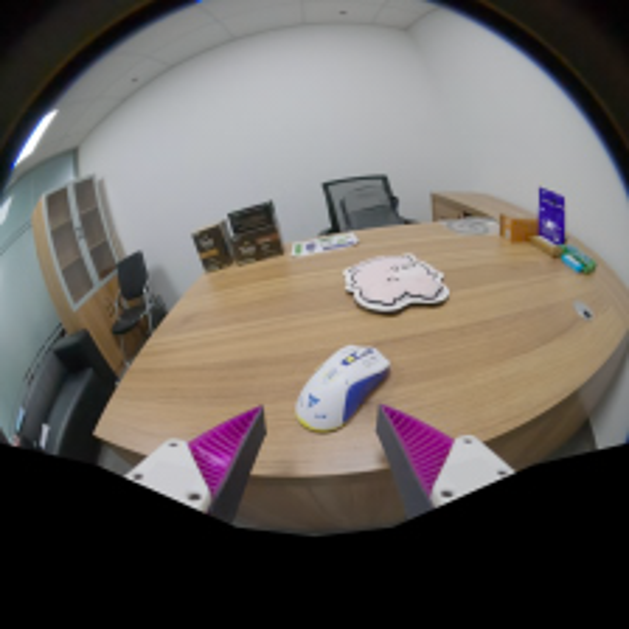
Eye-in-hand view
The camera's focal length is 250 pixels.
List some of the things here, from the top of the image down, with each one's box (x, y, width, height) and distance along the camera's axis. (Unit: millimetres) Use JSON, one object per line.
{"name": "black chair", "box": [320, 174, 93, 62], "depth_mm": 1313}
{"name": "wooden cabinet", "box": [430, 194, 104, 28], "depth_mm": 1239}
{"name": "dark brown box", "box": [227, 202, 48, 34], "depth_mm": 676}
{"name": "dark brown box", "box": [191, 222, 42, 50], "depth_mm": 712}
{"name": "dark brown box", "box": [230, 227, 54, 37], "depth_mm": 708}
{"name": "black chair", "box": [112, 250, 48, 118], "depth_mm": 1987}
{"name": "pink mouse pad", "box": [343, 253, 106, 59], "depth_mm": 451}
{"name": "white computer mouse", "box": [295, 345, 95, 87], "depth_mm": 254}

